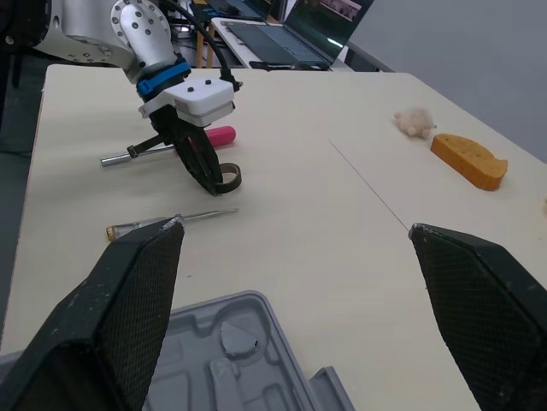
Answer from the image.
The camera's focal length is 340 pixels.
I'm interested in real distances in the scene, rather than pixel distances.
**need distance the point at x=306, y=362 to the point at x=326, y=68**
98 cm

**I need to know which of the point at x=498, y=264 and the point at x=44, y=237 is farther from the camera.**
the point at x=44, y=237

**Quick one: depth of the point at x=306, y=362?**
26 cm

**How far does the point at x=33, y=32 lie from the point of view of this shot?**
26 cm

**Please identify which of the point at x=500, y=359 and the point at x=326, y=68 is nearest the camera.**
the point at x=500, y=359

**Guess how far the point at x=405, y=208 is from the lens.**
42 cm

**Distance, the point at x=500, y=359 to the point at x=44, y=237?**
35 cm

